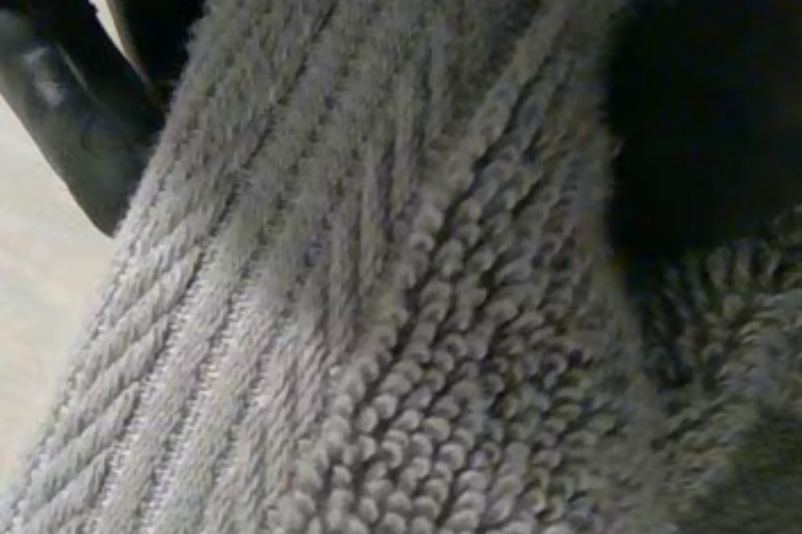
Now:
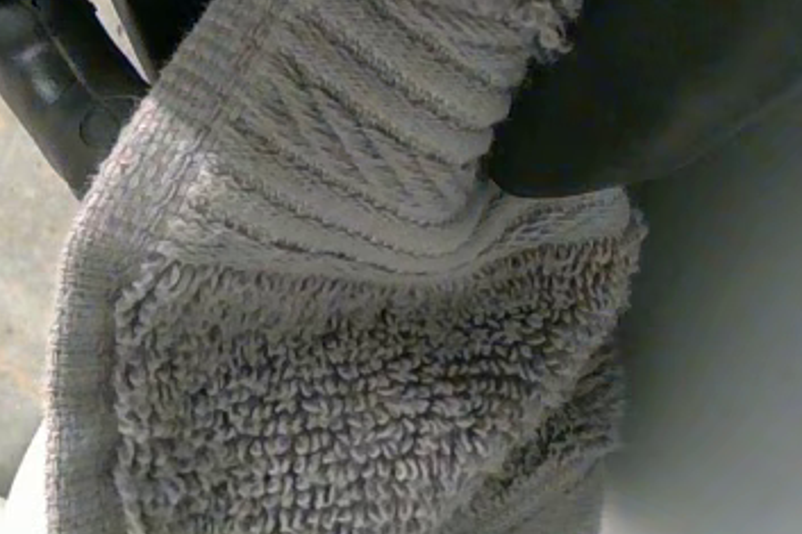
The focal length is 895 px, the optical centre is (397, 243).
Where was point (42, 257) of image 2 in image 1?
out of view
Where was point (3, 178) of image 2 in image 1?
out of view
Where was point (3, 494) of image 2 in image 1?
out of view
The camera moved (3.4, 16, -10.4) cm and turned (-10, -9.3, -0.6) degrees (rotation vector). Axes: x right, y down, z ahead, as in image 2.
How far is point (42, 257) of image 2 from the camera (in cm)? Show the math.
Same point in image 1: out of view, so can't triangulate
Depth ≈ 67.3 cm
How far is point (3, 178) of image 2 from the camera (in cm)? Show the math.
Same point in image 1: out of view, so can't triangulate
Depth ≈ 65.5 cm
